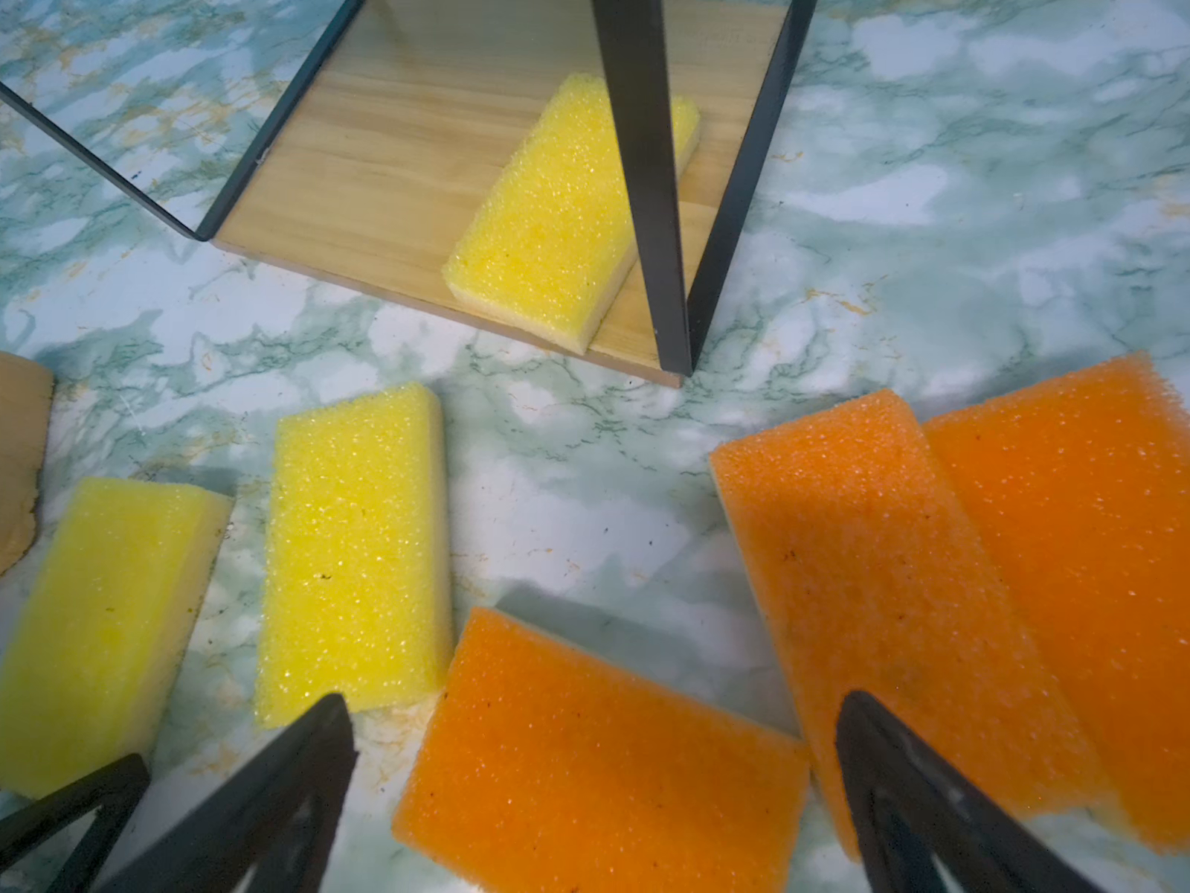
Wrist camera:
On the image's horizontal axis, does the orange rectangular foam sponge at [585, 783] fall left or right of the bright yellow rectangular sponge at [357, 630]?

right

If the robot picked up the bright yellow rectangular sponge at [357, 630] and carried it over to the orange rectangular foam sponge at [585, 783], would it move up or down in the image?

down

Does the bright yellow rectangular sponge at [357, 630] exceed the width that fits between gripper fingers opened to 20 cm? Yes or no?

No.

